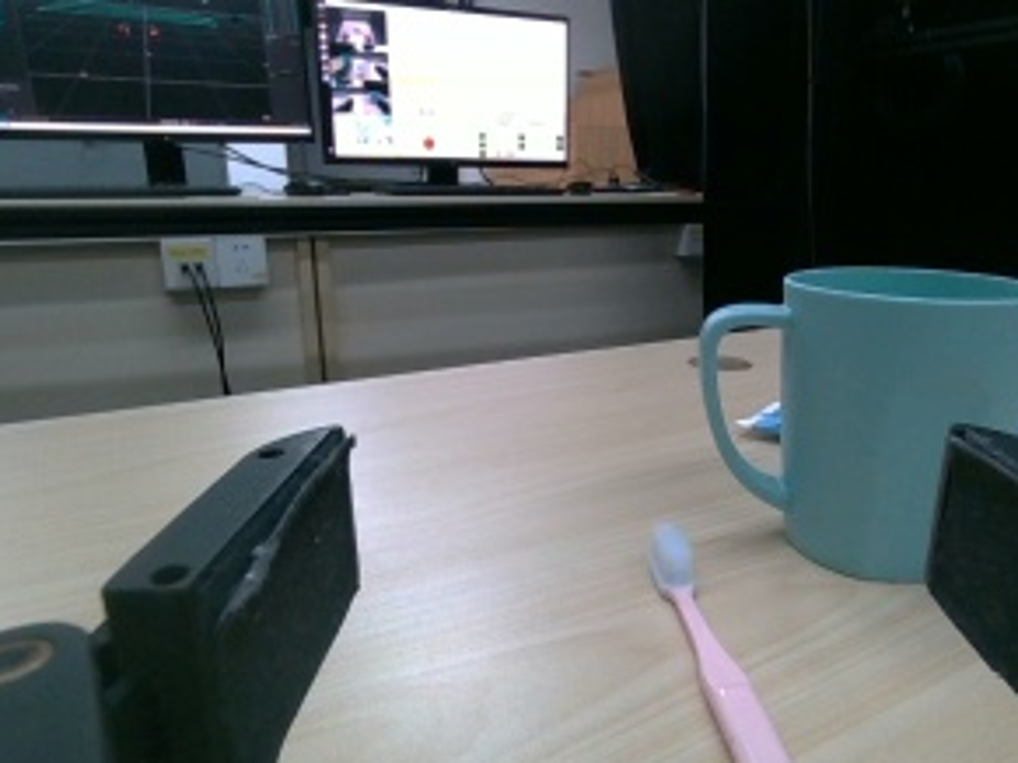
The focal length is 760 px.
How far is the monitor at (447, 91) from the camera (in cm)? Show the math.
Actual size ≈ 56.9 cm
Endpoints: (323, 91), (568, 91)
Size in the image = 568 − 323 = 245 px
Depth = focal length × actual size ÷ size in the image = 760 × 56.9 ÷ 245 = 176.5 cm
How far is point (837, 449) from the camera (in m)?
0.257
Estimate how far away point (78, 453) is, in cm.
38.4
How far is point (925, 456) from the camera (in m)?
0.246
